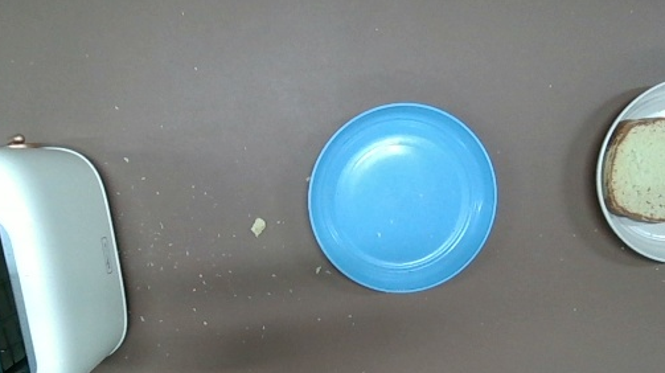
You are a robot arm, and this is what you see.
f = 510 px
> Would shoving the toaster leftward bring it closer to the middle of the picture? Answer in JSON.
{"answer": "no"}
> Would a gripper starting at the left edge of the image have less or more risk of hitting the toaster than one at the right edge? Answer in JSON.
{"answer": "more"}
